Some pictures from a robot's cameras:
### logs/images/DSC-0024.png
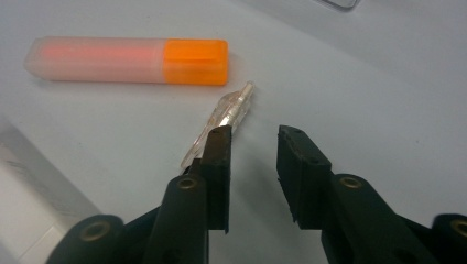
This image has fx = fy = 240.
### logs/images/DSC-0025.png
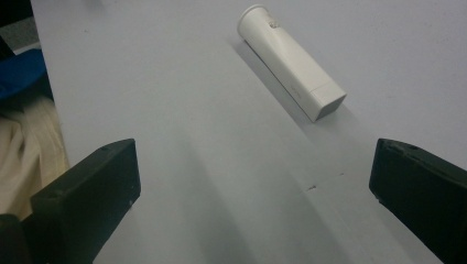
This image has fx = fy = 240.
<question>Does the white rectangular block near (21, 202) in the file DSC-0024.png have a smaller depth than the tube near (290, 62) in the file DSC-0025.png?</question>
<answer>Yes.</answer>
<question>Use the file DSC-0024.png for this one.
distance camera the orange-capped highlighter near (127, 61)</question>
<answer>Around 13.3 centimetres.</answer>
